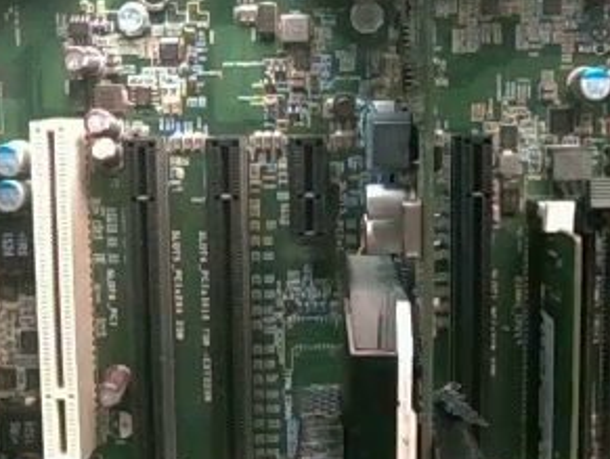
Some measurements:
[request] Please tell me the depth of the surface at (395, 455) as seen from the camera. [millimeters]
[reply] about 126 mm
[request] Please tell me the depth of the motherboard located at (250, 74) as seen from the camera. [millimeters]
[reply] about 207 mm
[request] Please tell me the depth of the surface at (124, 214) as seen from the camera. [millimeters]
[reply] about 212 mm
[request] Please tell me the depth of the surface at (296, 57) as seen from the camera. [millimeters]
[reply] about 205 mm
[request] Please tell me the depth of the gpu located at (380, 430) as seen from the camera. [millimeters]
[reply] about 126 mm
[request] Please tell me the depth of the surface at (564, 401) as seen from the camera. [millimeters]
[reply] about 202 mm
